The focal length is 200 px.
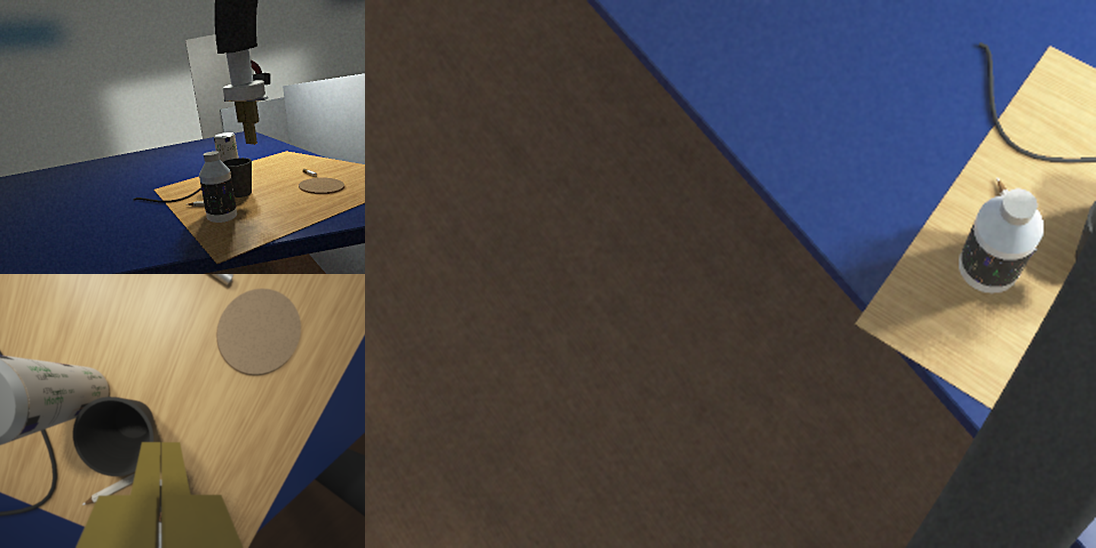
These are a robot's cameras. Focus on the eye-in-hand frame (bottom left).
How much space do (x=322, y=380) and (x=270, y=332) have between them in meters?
0.080

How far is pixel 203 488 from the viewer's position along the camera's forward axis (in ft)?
0.830

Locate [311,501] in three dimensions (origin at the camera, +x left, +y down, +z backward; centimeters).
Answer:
(-68.9, 48.9, -113.7)

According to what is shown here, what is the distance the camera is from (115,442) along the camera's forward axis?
21.4 centimetres

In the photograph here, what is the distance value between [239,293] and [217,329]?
0.043m

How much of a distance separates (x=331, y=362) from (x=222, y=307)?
13.4 cm

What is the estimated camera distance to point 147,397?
0.770 ft

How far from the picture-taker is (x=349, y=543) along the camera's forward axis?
1178mm

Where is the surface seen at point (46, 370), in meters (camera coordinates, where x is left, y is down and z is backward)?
(0.093, -0.027, -0.129)

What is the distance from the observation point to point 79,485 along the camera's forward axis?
25.1 cm

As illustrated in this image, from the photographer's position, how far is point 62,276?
8.38 inches

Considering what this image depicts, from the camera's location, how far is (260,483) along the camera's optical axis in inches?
9.95

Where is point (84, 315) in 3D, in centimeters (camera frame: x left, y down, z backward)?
(11.3, -10.9, -22.0)

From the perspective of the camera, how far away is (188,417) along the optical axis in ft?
0.784

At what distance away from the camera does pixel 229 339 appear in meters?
0.222

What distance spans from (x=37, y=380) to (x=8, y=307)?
18.4cm
